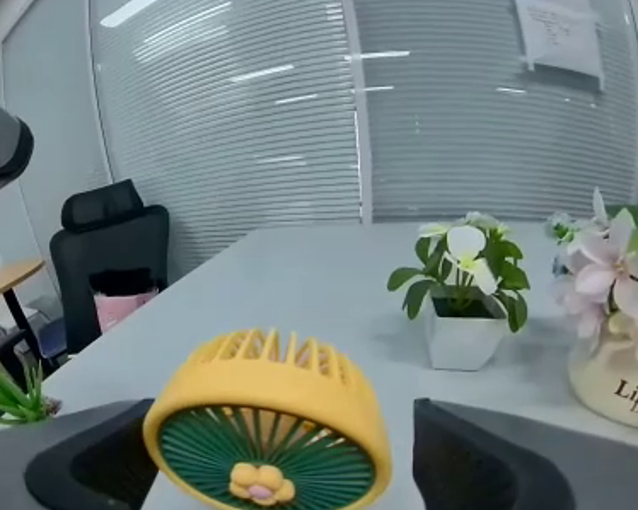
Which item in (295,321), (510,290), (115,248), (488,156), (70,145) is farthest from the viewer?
(70,145)

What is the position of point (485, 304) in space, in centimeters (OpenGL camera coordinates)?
(15.3, -4.2, -21.9)

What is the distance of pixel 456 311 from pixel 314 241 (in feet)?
1.60

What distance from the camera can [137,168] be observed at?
904 millimetres

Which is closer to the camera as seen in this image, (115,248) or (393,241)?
(393,241)

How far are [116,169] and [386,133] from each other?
1.10 m

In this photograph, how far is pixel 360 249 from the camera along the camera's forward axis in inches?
23.17

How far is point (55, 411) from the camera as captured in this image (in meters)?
0.12

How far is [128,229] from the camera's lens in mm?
831

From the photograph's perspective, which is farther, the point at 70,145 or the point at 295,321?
the point at 70,145

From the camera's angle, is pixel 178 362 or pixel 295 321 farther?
pixel 295 321

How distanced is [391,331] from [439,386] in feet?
0.31

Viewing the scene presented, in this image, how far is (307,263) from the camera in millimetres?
532

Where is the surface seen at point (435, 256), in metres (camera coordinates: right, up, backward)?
(0.098, 0.000, -0.212)

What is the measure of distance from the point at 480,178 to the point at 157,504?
0.98 meters

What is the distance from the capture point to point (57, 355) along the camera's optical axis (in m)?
0.69

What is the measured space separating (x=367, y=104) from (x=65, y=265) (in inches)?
47.36

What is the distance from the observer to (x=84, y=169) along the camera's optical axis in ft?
3.07

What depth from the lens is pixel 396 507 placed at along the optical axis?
119 millimetres

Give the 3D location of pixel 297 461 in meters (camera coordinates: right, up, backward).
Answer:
(-0.004, -0.052, -0.054)

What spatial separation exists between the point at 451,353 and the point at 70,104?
1.67m

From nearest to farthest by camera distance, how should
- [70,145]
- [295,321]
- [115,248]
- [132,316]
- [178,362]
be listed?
[178,362] → [295,321] → [132,316] → [115,248] → [70,145]

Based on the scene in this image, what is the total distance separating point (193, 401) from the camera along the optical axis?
0.05 meters
